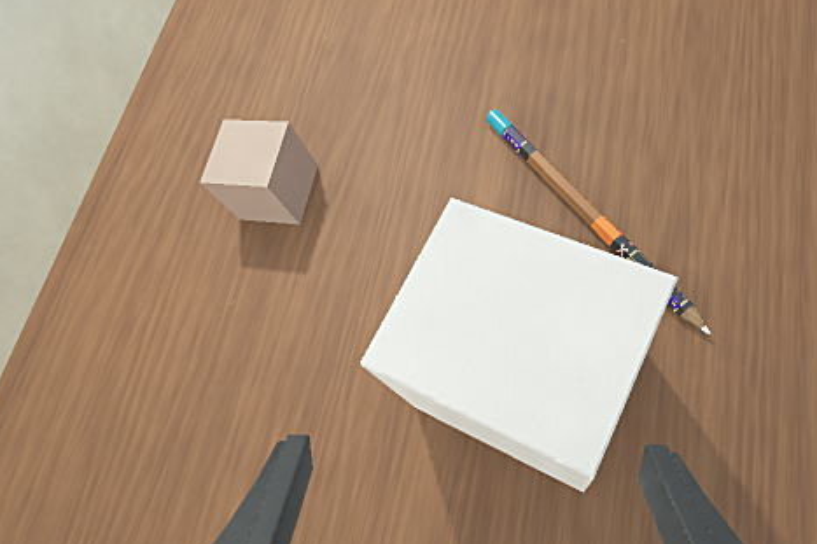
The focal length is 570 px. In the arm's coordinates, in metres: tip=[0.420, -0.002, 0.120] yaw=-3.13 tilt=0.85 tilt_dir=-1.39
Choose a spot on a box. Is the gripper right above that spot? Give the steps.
Box: at (520, 338)
Where the gripper would land, going straight down: (511, 484)
Error right in the image ≈ 0.009 m
Error up in the image ≈ 0.037 m
Image right, in the arm's axes = (cos(yaw), sin(yaw)) = (cos(-3.13), sin(-3.13)) = (-1.000, -0.012)
Image up, in the arm's axes = (-sin(yaw), cos(yaw)) = (0.012, -1.000)
Move = error right * image right + error up * image up = 0.009 * (-1.000, -0.012) + 0.037 * (0.012, -1.000) = (-0.009, -0.037) m
Target = tip + move = (0.420, -0.002) + (-0.009, -0.037) = (0.411, -0.039) m
Length of the move = sqrt((-0.009)^2 + (-0.037)^2) = 0.038 m
Lined up (within 0.02 m)? 0.038 >= 0.02, so no
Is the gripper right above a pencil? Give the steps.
Pencil: at (586, 210)
Where the gripper would land, going straight down: (511, 484)
Error right in the image ≈ 0.037 m
Error up in the image ≈ 0.118 m
Image right, in the arm's axes = (cos(yaw), sin(yaw)) = (cos(-3.13), sin(-3.13)) = (-1.000, -0.012)
Image up, in the arm's axes = (-sin(yaw), cos(yaw)) = (0.012, -1.000)
Move = error right * image right + error up * image up = 0.037 * (-1.000, -0.012) + 0.118 * (0.012, -1.000) = (-0.036, -0.118) m
Target = tip + move = (0.420, -0.002) + (-0.036, -0.118) = (0.384, -0.120) m
Length of the move = sqrt((-0.036)^2 + (-0.118)^2) = 0.123 m
Lined up (within 0.02 m)? 0.123 >= 0.02, so no
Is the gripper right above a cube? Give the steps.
Cube: at (259, 170)
Where the gripper would land, going straight down: (511, 484)
Error right in the image ≈ -0.111 m
Error up in the image ≈ 0.137 m
Image right, in the arm's axes = (cos(yaw), sin(yaw)) = (cos(-3.13), sin(-3.13)) = (-1.000, -0.012)
Image up, in the arm's axes = (-sin(yaw), cos(yaw)) = (0.012, -1.000)
Move = error right * image right + error up * image up = -0.111 * (-1.000, -0.012) + 0.137 * (0.012, -1.000) = (0.113, -0.136) m
Target = tip + move = (0.420, -0.002) + (0.113, -0.136) = (0.533, -0.138) m
Length of the move = sqrt(0.113^2 + (-0.136)^2) = 0.177 m
Lined up (within 0.02 m)? 0.177 >= 0.02, so no
